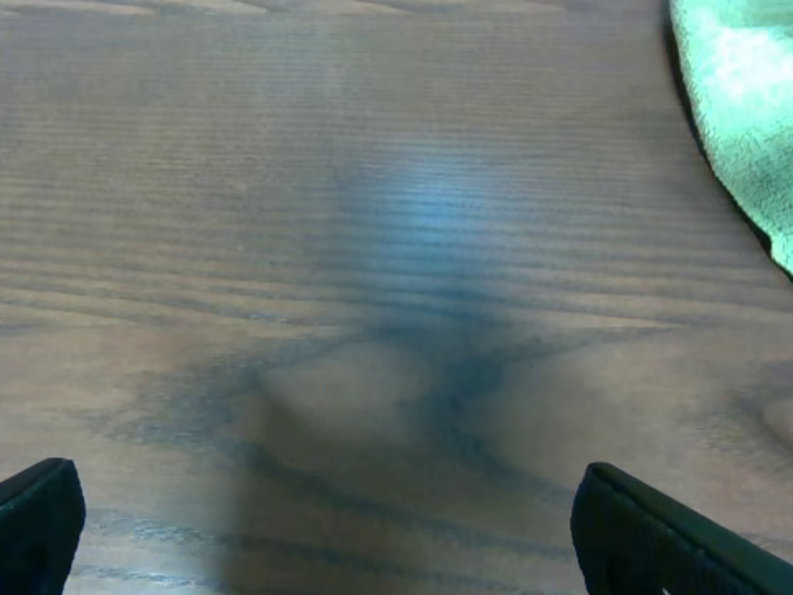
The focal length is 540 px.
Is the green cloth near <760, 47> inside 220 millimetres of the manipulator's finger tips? no
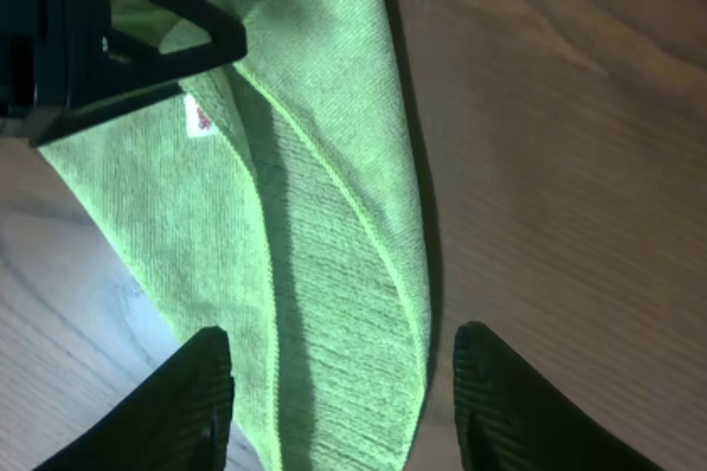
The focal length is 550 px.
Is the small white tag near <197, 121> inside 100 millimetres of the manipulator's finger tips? no
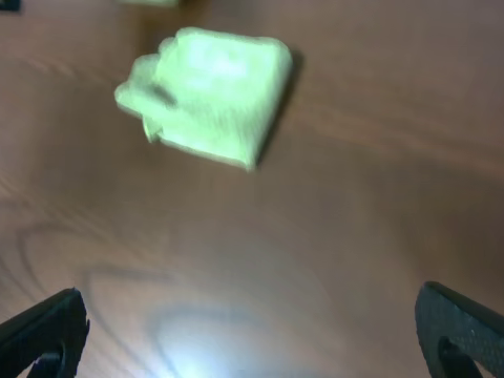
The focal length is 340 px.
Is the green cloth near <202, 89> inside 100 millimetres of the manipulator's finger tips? no
